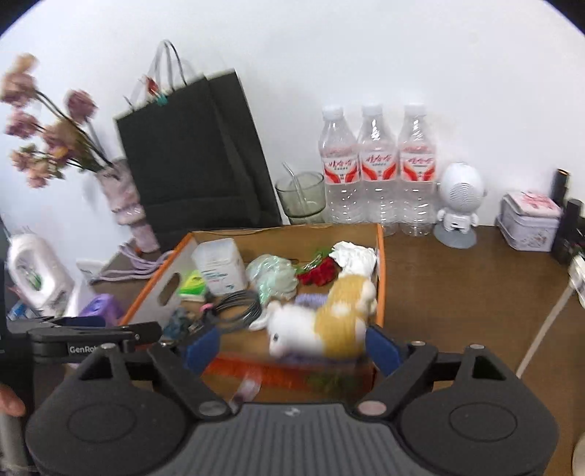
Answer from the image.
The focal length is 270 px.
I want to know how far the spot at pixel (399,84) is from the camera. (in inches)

12.8 in.

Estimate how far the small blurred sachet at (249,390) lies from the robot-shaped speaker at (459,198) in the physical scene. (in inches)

15.5 in.

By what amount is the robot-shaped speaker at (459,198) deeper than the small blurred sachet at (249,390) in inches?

2.6 in.

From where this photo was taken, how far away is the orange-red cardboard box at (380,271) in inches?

11.7 in.

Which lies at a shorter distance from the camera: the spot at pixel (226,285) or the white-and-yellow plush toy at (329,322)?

The white-and-yellow plush toy at (329,322).

